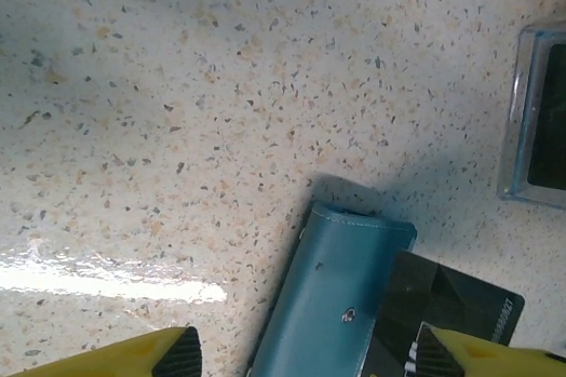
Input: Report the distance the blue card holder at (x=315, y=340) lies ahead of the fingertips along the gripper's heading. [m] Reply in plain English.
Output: The fingertips would draw level with the blue card holder at (x=315, y=340) after a forward move of 0.078 metres.
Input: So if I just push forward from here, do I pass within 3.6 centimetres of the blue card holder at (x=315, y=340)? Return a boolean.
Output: false
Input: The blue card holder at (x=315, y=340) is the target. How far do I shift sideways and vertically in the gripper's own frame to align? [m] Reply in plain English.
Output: The alignment correction needed for the blue card holder at (x=315, y=340) in gripper coordinates is 0.004 metres right and 0.079 metres down.
